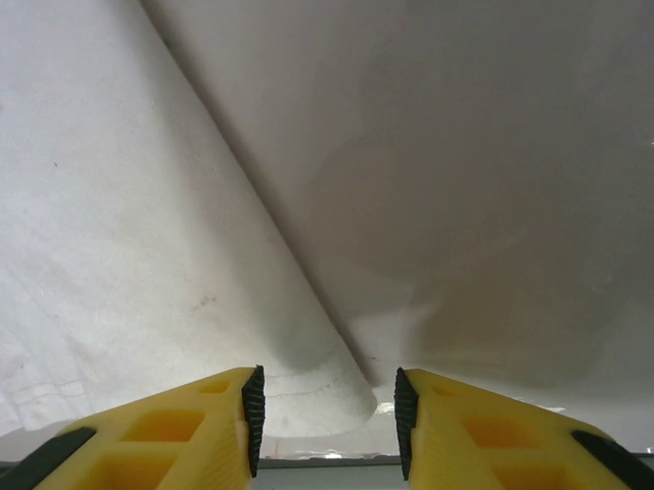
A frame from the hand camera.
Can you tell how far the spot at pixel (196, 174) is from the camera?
8.9 cm

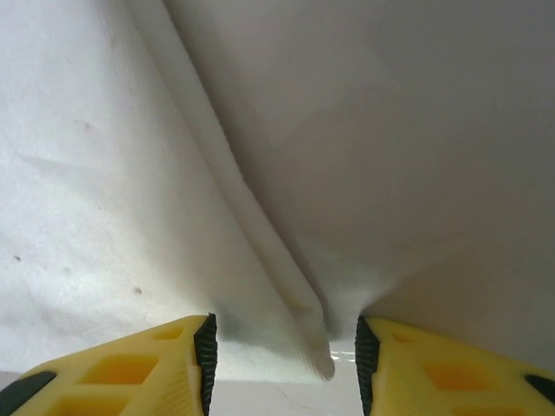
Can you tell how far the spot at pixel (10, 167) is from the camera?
11.2 cm

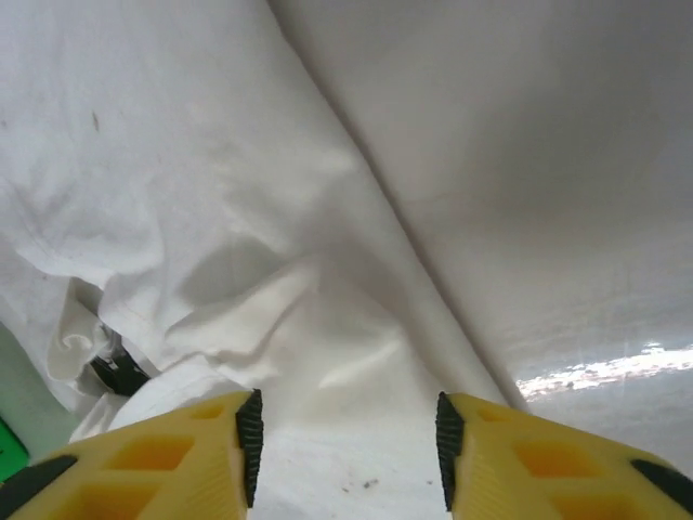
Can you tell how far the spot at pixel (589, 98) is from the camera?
8.7 cm

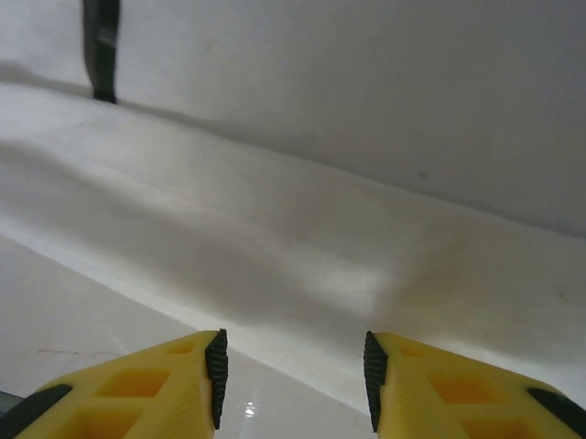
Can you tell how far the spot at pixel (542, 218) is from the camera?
7.6 cm

